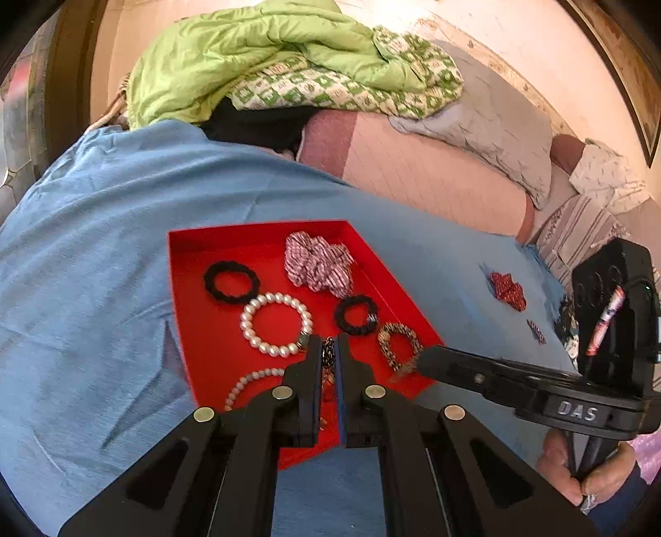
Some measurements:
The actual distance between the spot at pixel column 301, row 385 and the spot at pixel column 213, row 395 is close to 13 cm.
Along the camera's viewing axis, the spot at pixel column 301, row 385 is 8 cm out.
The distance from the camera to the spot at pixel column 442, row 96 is 45 cm.
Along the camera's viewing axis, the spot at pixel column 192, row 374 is 17 cm out.
